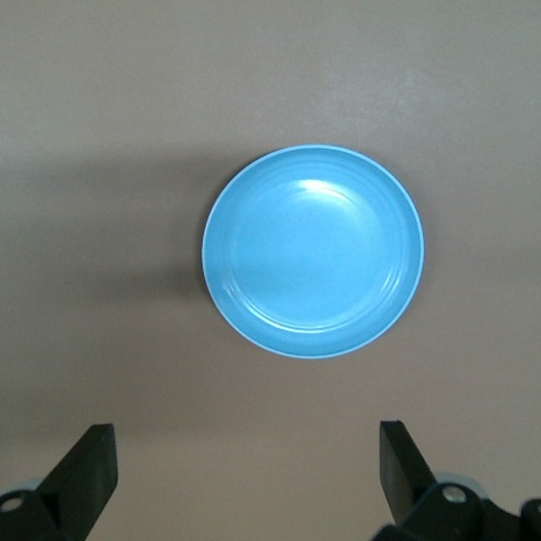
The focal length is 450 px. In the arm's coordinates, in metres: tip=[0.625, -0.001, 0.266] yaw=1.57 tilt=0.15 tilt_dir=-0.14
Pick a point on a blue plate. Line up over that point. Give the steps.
Blue plate: at (314, 253)
Going straight down, the gripper lands at: (269, 254)
Error right in the picture ≈ 0.043 m
Error up in the picture ≈ 0.001 m
Picture right, in the arm's axes = (cos(yaw), sin(yaw)) = (cos(1.57), sin(1.57)) = (0.001, 1.000)
Picture up, in the arm's axes = (-sin(yaw), cos(yaw)) = (-1.000, 0.001)
Move = error right × picture right + error up × picture up = 0.043 × (0.001, 1.000) + 0.001 × (-1.000, 0.001) = (-0.001, 0.043) m
New position = tip + move = (0.625, -0.001) + (-0.001, 0.043) = (0.624, 0.042) m
Distance to move = √((-0.001)² + 0.043²) = 0.043 m
Lined up already (within 0.02 m)? 0.043 ≥ 0.02, so no
